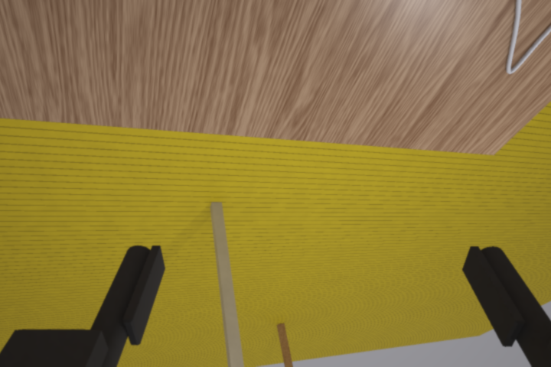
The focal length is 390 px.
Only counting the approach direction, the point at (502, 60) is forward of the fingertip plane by 337 mm.
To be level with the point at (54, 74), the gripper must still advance 241 mm.
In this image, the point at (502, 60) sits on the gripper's right.
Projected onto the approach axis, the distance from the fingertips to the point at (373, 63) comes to 304 mm.
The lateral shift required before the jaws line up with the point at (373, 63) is 81 mm right.
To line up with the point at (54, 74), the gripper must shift left.
